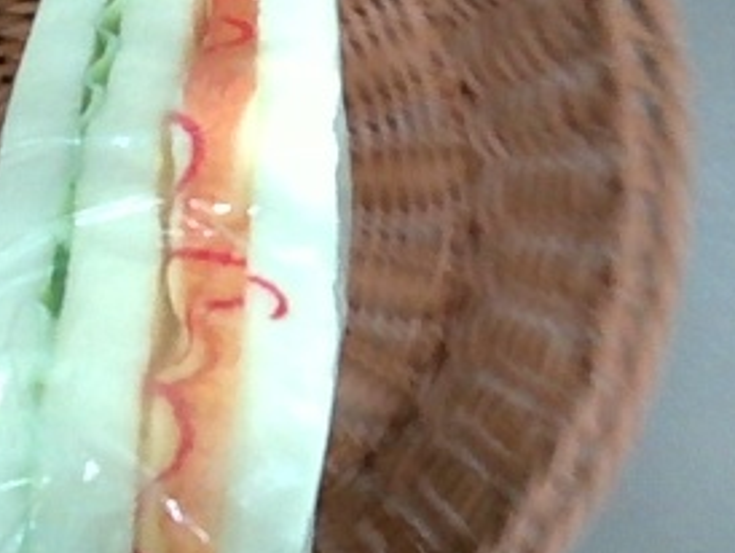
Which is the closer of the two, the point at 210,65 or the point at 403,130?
the point at 210,65

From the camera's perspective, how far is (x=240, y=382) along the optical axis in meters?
0.132

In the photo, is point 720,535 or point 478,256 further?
point 720,535

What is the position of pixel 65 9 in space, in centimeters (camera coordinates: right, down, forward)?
(-5.1, -4.5, 16.9)

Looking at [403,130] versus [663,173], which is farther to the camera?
[403,130]

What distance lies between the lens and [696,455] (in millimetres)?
313

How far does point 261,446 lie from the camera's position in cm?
13.0

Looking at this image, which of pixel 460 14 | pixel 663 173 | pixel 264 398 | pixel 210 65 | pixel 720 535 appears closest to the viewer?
pixel 264 398

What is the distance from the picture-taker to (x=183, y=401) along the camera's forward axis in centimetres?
13.0

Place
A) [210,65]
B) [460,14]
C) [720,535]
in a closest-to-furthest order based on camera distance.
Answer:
[210,65] → [460,14] → [720,535]

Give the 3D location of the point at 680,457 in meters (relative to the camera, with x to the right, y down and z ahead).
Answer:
(0.088, 0.051, 0.312)

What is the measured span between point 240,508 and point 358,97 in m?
0.150

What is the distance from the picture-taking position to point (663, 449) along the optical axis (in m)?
0.311

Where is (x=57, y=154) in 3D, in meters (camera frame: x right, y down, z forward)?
(-0.046, -0.018, 0.151)

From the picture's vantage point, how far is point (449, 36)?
0.859ft

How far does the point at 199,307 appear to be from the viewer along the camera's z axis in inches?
5.38

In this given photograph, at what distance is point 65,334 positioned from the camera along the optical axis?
0.439 feet

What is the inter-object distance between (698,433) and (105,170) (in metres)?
0.218

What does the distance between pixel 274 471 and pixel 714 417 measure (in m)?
0.212

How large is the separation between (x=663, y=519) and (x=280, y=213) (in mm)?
211

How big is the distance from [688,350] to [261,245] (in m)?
0.194

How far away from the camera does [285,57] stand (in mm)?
159
